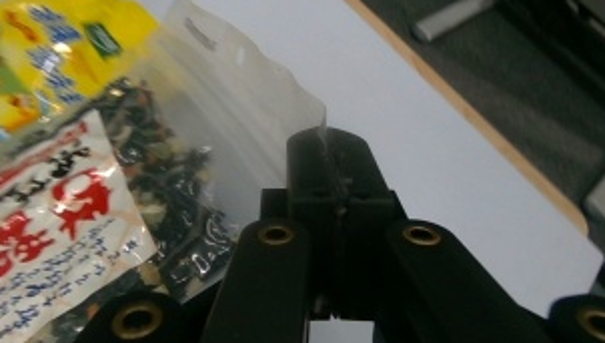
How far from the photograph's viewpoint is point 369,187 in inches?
3.34

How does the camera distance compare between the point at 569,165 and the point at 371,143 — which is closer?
the point at 371,143

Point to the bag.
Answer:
(247,121)

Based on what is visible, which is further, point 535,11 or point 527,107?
point 535,11

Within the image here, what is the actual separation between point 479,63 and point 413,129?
1.289 m

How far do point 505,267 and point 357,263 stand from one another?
0.327 metres

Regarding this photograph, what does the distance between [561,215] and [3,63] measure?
46.9 cm

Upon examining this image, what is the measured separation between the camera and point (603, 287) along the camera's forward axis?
127.0cm

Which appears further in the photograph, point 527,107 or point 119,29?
point 527,107

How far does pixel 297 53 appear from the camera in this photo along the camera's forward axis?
1.293 feet

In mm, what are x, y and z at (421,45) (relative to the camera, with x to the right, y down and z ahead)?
(401, -428, 1471)

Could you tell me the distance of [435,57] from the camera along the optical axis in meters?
1.467

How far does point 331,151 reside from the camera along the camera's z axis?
0.325ft

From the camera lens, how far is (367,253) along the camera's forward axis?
3.23 inches

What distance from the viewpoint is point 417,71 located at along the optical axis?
1.434 feet

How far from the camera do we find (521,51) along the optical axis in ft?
5.383

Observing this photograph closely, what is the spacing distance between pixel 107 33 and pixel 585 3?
162.3cm

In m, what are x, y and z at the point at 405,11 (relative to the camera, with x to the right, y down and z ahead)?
(0.358, -0.560, 1.506)
